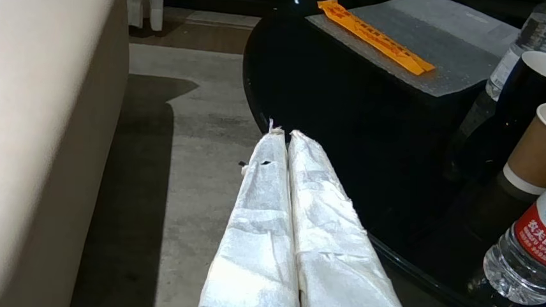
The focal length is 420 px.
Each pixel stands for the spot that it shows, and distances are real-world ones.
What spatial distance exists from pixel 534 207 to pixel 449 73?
43.8 centimetres

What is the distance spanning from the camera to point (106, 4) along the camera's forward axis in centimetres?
74.1

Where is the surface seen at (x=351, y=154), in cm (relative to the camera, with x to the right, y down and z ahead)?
(10.0, 0.2, 54.1)

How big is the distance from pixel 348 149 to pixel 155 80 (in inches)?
37.46

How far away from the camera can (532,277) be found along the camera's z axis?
0.381 metres

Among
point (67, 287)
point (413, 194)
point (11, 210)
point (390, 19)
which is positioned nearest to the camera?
point (11, 210)

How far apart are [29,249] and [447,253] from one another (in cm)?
43.0

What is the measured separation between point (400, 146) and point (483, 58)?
39.9 centimetres

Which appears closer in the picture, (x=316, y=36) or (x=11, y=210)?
(x=11, y=210)

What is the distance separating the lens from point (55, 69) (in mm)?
557

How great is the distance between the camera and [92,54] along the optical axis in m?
0.625

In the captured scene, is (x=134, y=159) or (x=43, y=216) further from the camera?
(x=134, y=159)

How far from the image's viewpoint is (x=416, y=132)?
0.610 meters

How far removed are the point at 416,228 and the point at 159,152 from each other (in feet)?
2.576

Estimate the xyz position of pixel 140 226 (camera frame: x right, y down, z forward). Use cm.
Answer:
(-30.0, 16.4, 90.6)

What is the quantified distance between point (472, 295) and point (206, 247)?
1.976ft

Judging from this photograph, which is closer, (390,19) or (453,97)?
(453,97)

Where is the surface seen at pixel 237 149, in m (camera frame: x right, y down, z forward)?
(-0.101, -0.009, 1.153)

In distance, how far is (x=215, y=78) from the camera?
4.570 ft

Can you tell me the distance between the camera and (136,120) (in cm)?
116.9

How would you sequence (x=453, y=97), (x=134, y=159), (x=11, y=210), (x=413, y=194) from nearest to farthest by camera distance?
1. (x=11, y=210)
2. (x=413, y=194)
3. (x=453, y=97)
4. (x=134, y=159)

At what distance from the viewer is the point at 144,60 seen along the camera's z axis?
1.403 meters

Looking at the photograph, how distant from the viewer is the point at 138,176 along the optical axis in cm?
101.4
